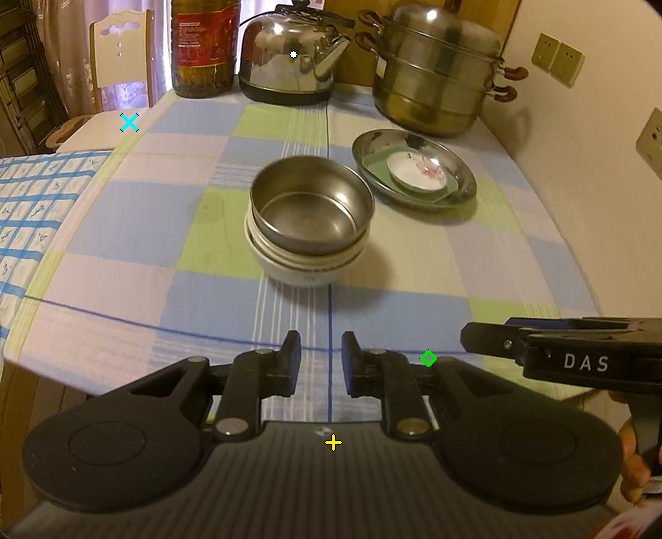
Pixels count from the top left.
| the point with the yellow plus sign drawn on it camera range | 5.6 cm |
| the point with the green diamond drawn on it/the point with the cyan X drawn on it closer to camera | The point with the green diamond drawn on it |
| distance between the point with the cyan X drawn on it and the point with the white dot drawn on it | 103.8 cm |
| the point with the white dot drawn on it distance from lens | 53.3 cm |
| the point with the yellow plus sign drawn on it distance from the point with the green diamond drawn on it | 27.5 cm |
